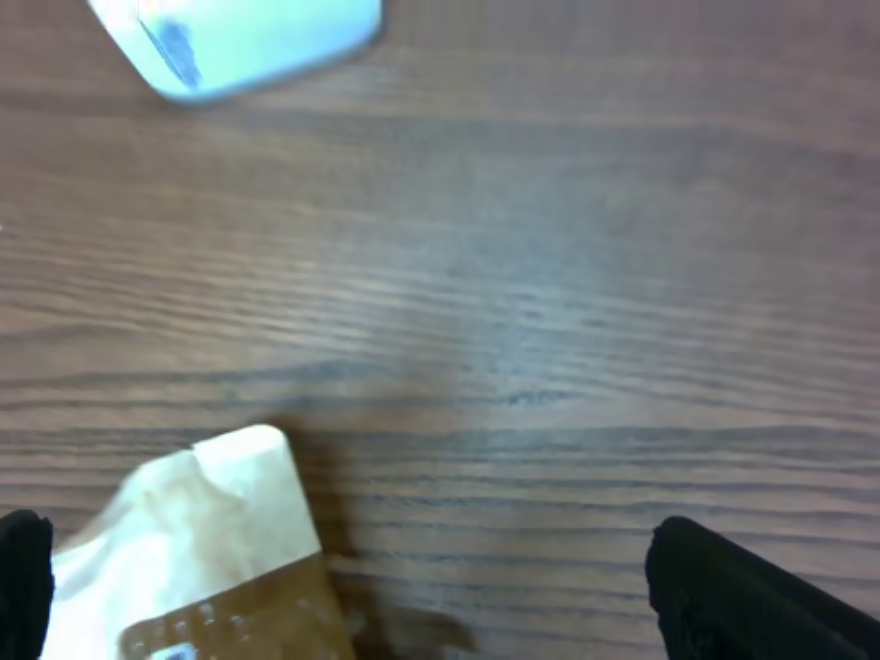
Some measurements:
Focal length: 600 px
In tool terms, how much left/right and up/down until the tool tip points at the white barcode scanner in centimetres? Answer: left 5.5 cm / up 7.4 cm
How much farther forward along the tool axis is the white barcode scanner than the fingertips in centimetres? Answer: 15.4 cm
